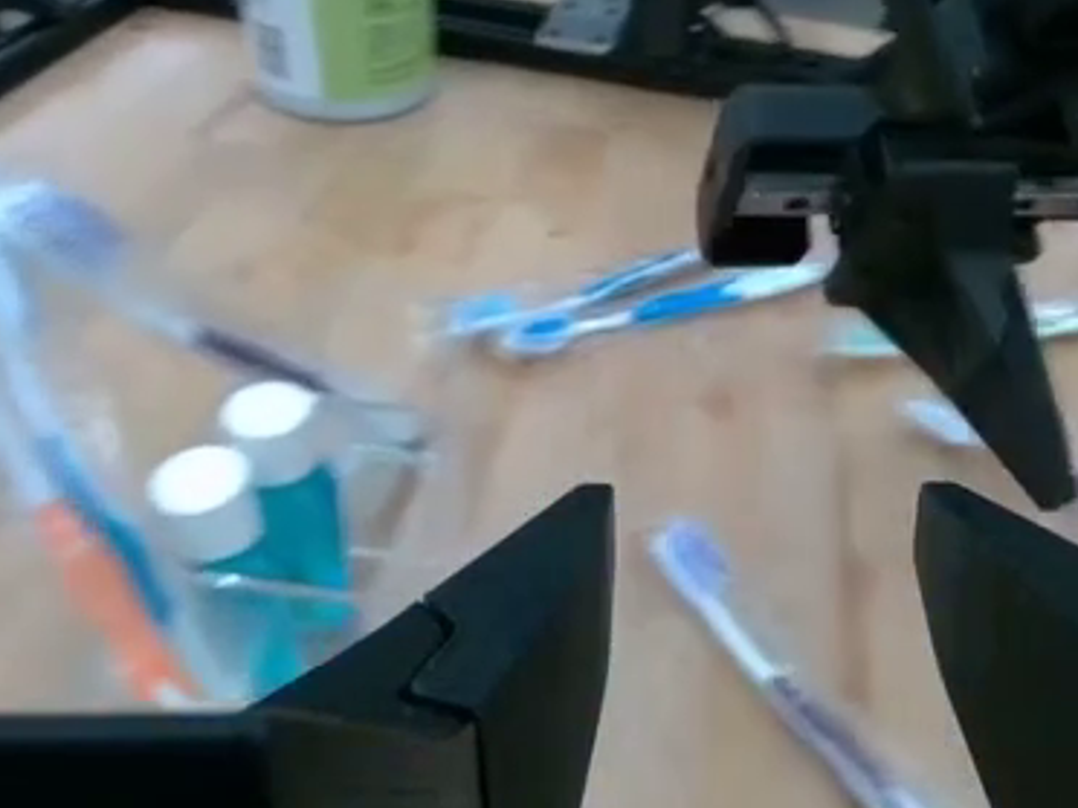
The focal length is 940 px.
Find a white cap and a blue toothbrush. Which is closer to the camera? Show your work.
White cap: at (198, 496), depth ≈ 23.1 cm
Blue toothbrush: at (546, 331), depth ≈ 42.9 cm
Compare the depths: 23.1 < 42.9
Closer to the camera: white cap
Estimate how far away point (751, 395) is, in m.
0.425
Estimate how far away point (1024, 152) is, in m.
0.223
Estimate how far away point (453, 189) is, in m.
0.522
